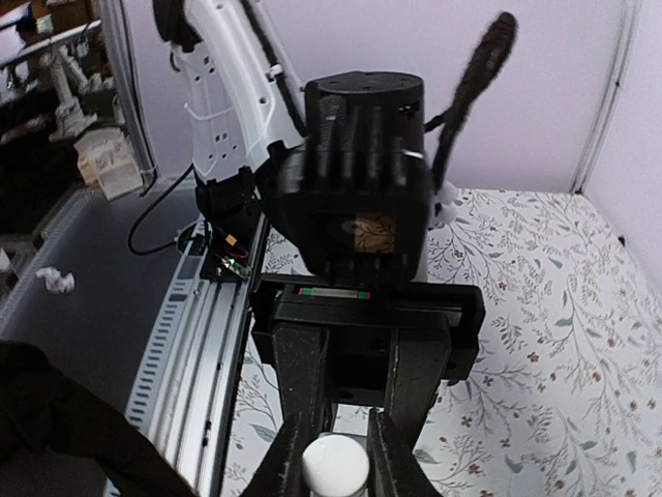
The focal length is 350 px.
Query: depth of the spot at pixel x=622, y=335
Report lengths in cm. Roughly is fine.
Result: 41 centimeters
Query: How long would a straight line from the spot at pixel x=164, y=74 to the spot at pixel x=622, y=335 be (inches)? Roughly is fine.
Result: 37 inches
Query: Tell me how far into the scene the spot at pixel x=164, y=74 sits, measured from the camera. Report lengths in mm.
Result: 584 millimeters
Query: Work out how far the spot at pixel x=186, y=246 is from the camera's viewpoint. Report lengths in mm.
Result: 568 millimeters
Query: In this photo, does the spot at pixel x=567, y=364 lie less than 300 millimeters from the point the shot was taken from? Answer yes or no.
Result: no
